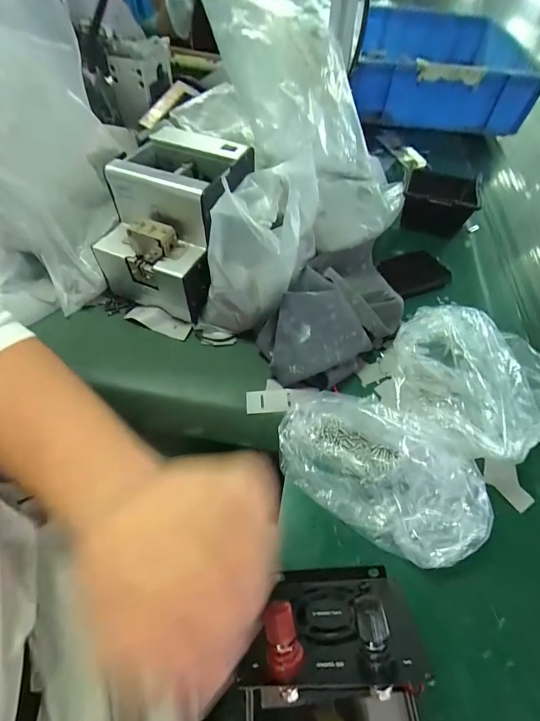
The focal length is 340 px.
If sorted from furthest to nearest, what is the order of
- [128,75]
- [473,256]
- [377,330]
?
1. [473,256]
2. [128,75]
3. [377,330]

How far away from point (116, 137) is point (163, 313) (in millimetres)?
238

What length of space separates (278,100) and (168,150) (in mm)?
142

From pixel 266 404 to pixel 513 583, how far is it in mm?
266

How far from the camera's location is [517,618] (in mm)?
277

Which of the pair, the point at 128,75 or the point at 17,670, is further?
the point at 128,75

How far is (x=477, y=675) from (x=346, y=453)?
18.5 cm

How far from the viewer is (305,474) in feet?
1.096

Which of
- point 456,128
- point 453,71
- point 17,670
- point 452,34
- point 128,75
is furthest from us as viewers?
point 452,34

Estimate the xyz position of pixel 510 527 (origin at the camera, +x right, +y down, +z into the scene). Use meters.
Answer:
(0.223, 0.155, 0.320)

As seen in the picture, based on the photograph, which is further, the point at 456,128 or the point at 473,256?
the point at 456,128

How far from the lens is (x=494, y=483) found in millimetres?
341

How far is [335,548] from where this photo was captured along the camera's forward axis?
304 millimetres

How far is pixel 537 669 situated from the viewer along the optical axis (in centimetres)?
26.0

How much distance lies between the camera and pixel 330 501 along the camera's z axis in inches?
12.56

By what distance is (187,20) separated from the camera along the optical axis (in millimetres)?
1028

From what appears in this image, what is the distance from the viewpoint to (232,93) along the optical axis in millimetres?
534

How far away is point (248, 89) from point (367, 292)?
35.1 centimetres

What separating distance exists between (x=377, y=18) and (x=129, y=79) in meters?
0.995

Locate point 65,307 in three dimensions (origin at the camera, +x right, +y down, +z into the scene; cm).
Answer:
(-26.1, -6.8, 43.9)

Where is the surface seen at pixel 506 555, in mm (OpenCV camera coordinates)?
(210, 173, 305)

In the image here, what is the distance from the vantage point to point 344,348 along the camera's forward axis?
38.0cm

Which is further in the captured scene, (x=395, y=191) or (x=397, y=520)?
(x=395, y=191)
